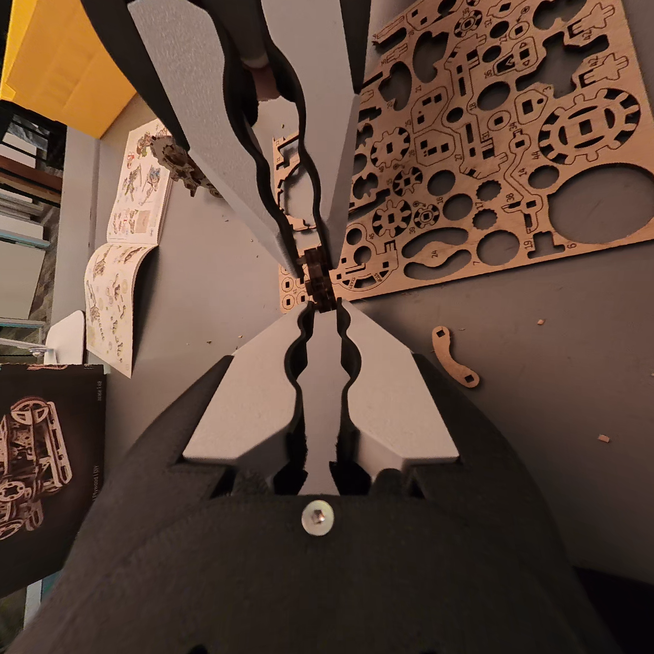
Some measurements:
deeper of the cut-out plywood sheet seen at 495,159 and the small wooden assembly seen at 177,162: small wooden assembly
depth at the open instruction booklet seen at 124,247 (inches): 12.9
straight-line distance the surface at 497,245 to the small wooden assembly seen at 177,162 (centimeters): 23.0
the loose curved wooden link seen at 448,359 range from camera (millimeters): 130
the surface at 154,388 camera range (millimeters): 273
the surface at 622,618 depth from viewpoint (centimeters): 8.9
